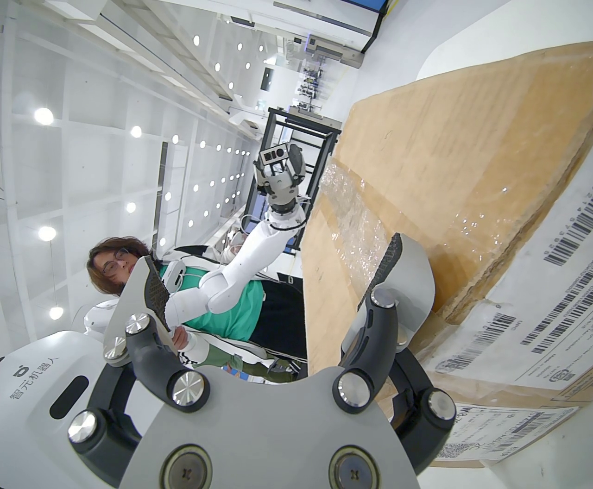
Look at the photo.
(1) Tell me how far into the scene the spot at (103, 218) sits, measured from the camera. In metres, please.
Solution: 3.42 m
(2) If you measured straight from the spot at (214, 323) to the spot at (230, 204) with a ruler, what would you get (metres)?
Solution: 5.77 m
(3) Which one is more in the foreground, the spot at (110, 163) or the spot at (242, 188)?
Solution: The spot at (110, 163)
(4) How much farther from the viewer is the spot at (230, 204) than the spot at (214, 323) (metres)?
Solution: 5.49 m
